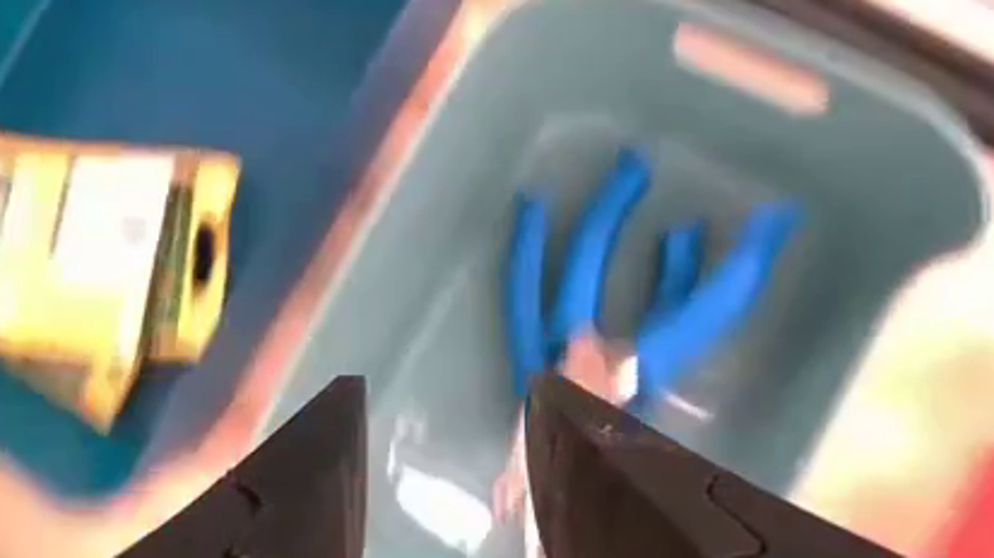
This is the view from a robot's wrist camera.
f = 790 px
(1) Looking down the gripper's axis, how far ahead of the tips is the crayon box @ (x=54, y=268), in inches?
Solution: About 7.2 inches.
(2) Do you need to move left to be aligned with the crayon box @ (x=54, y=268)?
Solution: Yes.
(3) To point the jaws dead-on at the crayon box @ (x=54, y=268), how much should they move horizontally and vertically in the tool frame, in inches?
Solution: Left by 5.3 inches, then down by 1.6 inches.
